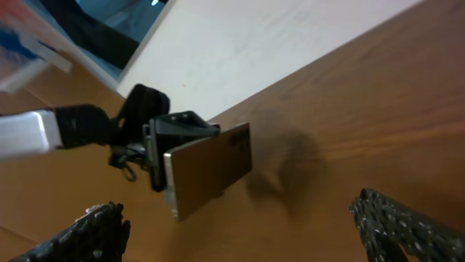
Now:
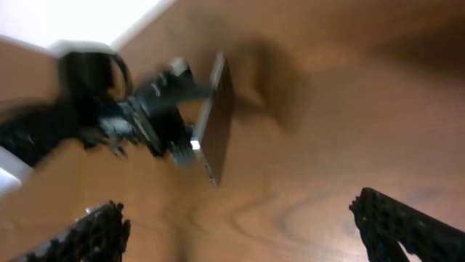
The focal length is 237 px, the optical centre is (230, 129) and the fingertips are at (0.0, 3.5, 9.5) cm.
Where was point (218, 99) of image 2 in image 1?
[221, 144]
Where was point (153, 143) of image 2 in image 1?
[154, 171]
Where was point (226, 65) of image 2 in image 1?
[246, 126]
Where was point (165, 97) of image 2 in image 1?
[174, 125]
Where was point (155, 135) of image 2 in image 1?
[157, 158]
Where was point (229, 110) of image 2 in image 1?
[236, 171]
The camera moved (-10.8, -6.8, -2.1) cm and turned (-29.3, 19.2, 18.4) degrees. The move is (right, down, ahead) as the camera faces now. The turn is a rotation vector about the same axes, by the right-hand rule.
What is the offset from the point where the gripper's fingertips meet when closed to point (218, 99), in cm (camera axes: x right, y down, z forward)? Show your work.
Match in image 1: (221, 144)
Lens distortion: small
With the camera's turn undone = (221, 144) rotated by (29.3, -19.2, -18.4) degrees = (115, 30)
Shift in x = 115 - 218 = -103 px
Pixels from centre = 115 - 230 = -115 px
Depth = (focal length * move right - pixels from centre * move ahead) / shift = (237 * (-10.8) - (-115) * (-2.1)) / (-103) = (-2559.6 - 241.5) / (-103) = -2801.1 / (-103) = 27.2 cm
Right of the camera = (x - centre x) * depth / focal length = (218 - 230) * 27.2 / 237 = -1.4 cm
Down from the camera = (y - centre y) * depth / focal length = (99 - 129) * 27.2 / 237 = -3.4 cm
From the fingertips = (right, down, depth) - fingertips = (-1.4, -3.4, 27.2) - (0.0, 3.5, 9.5) = (-1.4, -6.9, 17.7) cm
Between the fingers? no
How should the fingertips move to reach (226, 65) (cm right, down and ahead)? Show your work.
Match in image 1: (246, 126)
Lens distortion: small
With the camera's turn undone = (246, 126) rotated by (29.3, -19.2, -18.4) degrees = (136, -1)
Shift in x = 136 - 226 = -90 px
Pixels from centre = 136 - 230 = -94 px
Depth = (focal length * move right - pixels from centre * move ahead) / shift = (237 * (-10.8) - (-94) * (-2.1)) / (-90) = (-2559.6 - 197.4) / (-90) = -2757 / (-90) = 30.6 cm
Right of the camera = (x - centre x) * depth / focal length = (226 - 230) * 30.6 / 237 = -0.5 cm
Down from the camera = (y - centre y) * depth / focal length = (65 - 129) * 30.6 / 237 = -8.3 cm
From the fingertips = (right, down, depth) - fingertips = (-0.5, -8.3, 30.6) - (0.0, 3.5, 9.5) = (-0.5, -11.8, 21.1) cm
Between the fingers? no
